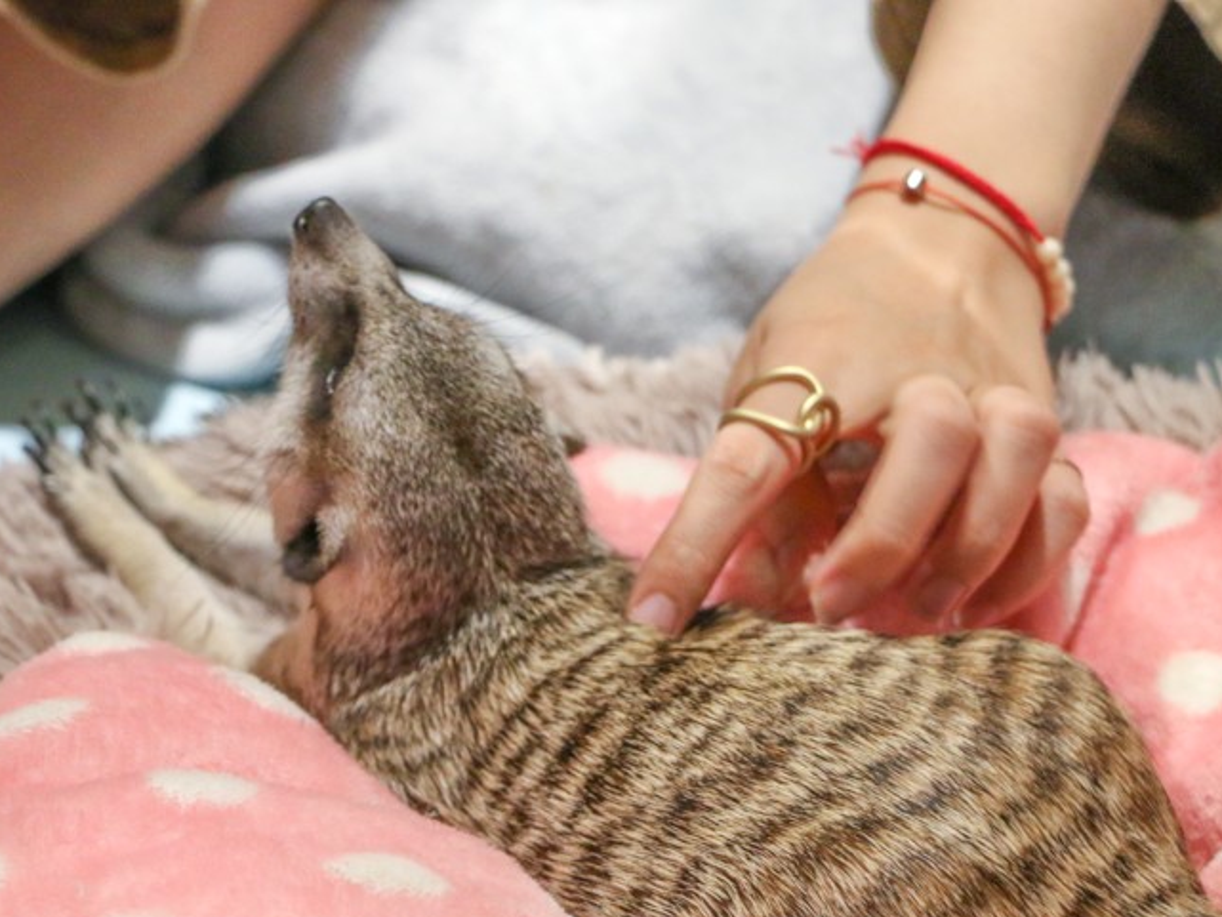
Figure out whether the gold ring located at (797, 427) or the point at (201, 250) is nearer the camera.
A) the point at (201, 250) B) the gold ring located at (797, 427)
B

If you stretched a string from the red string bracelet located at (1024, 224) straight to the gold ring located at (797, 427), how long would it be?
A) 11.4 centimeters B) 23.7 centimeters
A

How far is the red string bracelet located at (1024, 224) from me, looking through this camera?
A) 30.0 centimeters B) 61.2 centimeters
B

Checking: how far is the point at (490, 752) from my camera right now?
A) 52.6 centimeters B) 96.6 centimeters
A

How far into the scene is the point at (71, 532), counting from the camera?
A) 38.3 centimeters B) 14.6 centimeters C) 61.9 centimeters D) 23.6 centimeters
C

